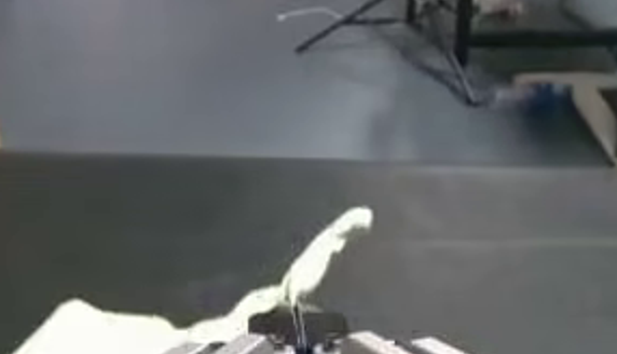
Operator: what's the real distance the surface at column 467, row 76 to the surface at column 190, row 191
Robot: around 5.8 ft
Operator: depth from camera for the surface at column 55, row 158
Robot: around 1.4 ft
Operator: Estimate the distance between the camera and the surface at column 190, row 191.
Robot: around 1.3 ft
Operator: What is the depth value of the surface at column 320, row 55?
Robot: around 7.5 ft
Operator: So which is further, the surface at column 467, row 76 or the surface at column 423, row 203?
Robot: the surface at column 467, row 76
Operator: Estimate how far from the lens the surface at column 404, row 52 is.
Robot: around 7.5 ft
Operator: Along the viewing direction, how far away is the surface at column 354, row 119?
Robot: around 6.4 ft
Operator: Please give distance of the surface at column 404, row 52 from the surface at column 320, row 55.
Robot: around 0.9 ft
